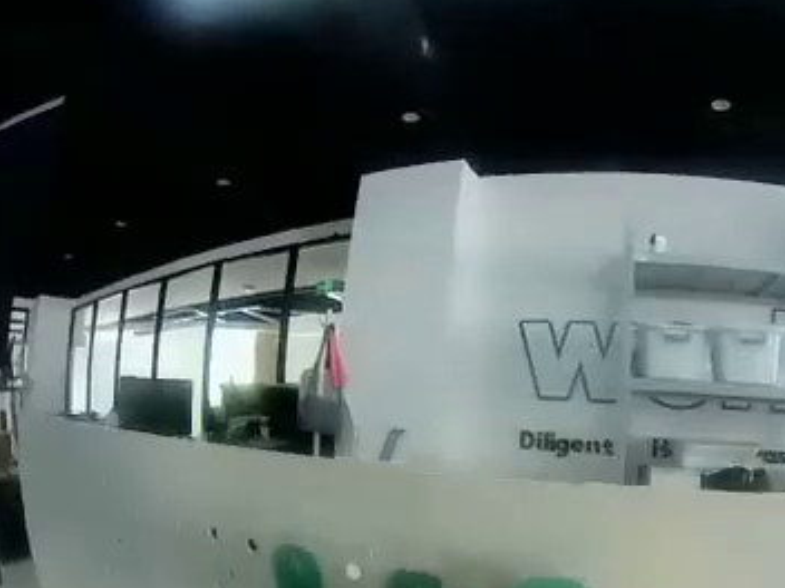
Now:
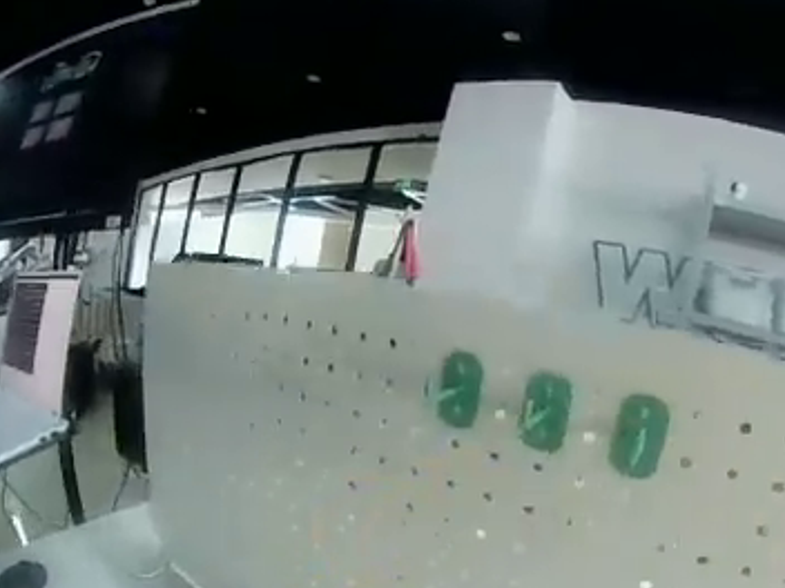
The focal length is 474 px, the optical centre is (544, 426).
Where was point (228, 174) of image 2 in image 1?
[154, 290]
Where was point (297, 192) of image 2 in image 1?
[222, 304]
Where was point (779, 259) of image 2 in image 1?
[710, 305]
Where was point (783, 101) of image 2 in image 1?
[692, 140]
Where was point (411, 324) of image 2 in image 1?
[227, 515]
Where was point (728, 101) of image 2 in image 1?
[635, 153]
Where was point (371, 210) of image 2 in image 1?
[295, 317]
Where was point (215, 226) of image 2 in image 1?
[146, 345]
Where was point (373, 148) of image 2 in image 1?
[290, 251]
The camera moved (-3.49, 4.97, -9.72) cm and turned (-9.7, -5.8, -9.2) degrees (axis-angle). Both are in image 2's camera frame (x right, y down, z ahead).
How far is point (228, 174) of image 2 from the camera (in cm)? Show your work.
Same point in image 1: (154, 290)
Lens distortion: too large to triangulate
Estimated depth ≈ 406.9 cm
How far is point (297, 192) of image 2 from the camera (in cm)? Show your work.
Same point in image 1: (222, 304)
Lens distortion: too large to triangulate
Estimated depth ≈ 384.4 cm
